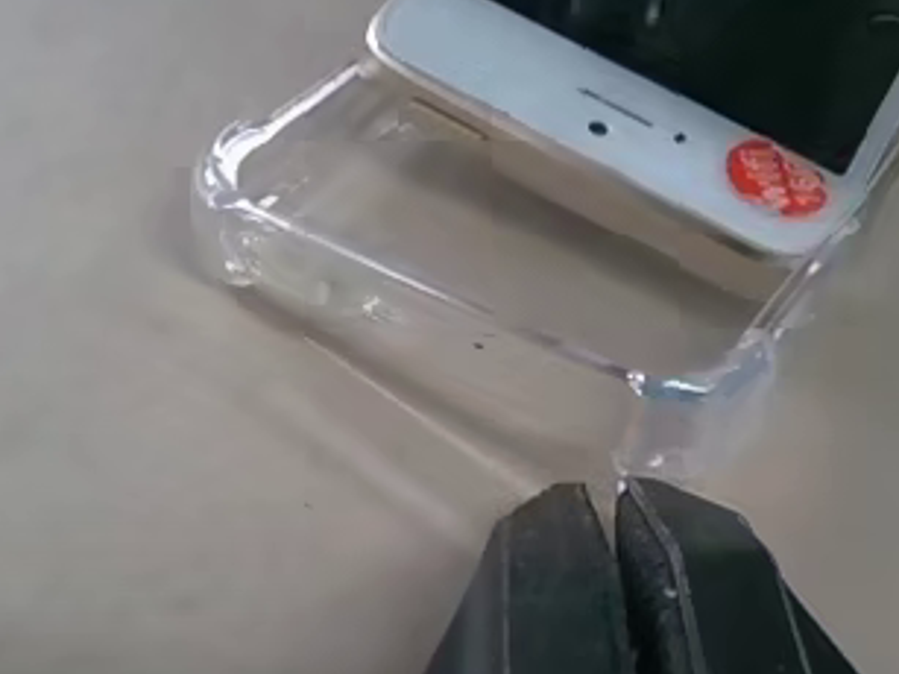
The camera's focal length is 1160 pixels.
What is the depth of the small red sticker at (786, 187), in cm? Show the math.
Real size ≈ 1.1 cm
Opposite edges: (730, 153), (821, 208)
Apparent size = √((821 - 730)² + (208 - 153)²) = 106 px
Distance from the camera = focal length × real size / apparent size = 1160 × 1.1 / 106 = 12.0 cm
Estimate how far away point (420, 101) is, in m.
0.125
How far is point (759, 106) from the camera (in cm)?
12.8
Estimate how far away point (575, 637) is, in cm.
7.1
